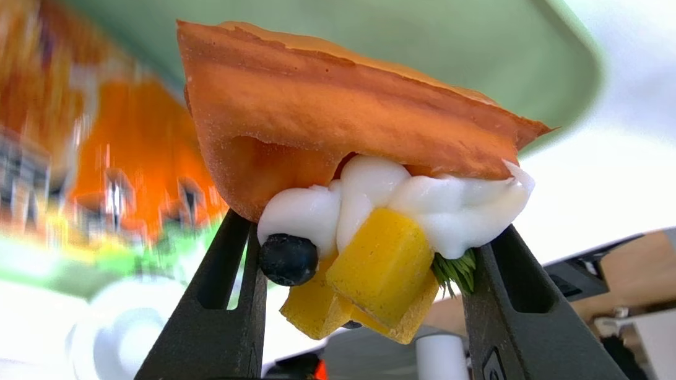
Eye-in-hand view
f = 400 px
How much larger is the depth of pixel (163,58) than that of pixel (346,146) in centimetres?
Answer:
7.6 centimeters
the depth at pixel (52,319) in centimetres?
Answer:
44.8 centimeters
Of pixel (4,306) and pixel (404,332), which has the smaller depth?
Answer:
Pixel (404,332)
